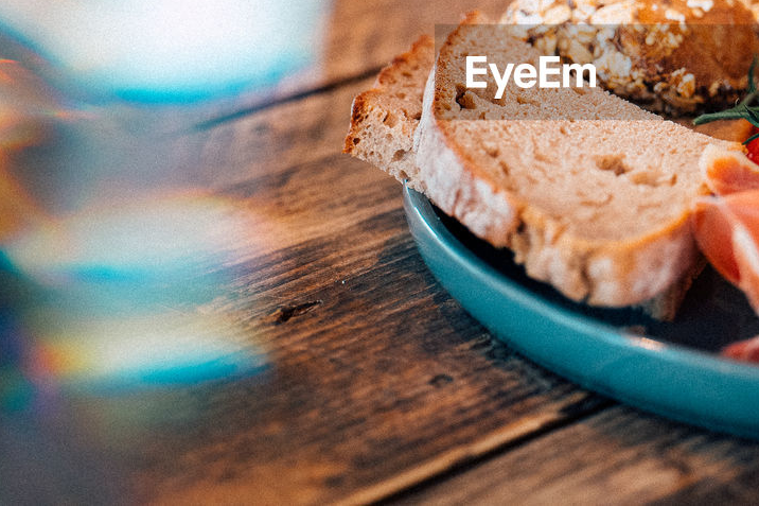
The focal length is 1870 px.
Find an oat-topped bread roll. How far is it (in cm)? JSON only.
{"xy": [666, 30], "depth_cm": 59.0}
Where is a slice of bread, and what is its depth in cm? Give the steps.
Location: (545, 170)
Edges: (382, 83), (702, 259)
Apparent span = sqrt((702 - 382)**2 + (259 - 83)**2) = 365 px
Physical span ~ 10.1 cm
Depth = focal length * physical span / apparent span = 1870 * 10.1 / 365 = 51.7 cm
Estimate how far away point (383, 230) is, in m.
0.557
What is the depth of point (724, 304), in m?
0.495
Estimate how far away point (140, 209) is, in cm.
57.8
